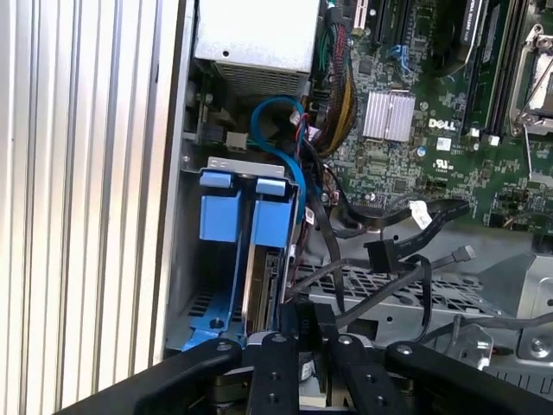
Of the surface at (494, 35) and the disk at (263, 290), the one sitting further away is the surface at (494, 35).
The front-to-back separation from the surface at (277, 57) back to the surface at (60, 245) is 0.183 metres.
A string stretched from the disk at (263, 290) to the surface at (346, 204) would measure 0.154 metres.
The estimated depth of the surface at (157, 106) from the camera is 0.344 metres.
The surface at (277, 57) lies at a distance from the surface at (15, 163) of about 0.324 metres.
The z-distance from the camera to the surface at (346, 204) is 0.332 metres.
